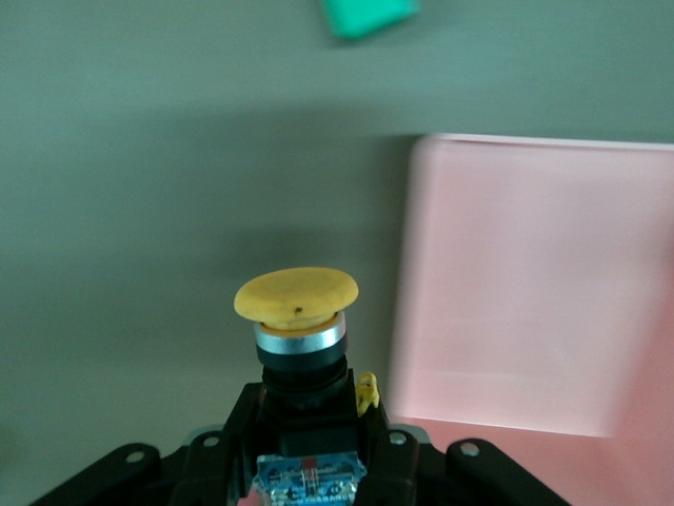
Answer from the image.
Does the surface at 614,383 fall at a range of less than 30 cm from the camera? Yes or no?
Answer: no
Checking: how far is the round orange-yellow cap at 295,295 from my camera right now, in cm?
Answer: 13.5
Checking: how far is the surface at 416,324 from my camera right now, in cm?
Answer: 41.3
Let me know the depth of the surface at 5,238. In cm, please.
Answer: 43.7
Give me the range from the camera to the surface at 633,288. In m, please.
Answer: 0.371
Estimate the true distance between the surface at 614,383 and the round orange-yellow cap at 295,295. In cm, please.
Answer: 41.8
